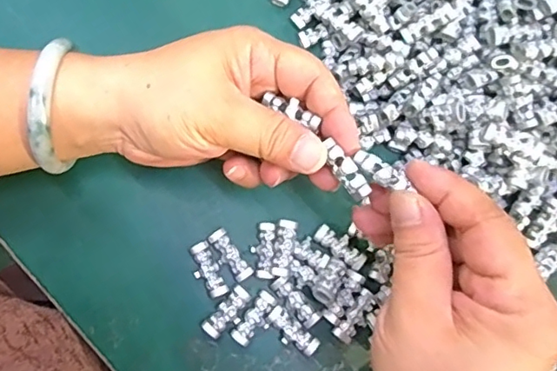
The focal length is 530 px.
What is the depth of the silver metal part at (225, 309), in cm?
28.1
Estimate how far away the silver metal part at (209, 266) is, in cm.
28.7
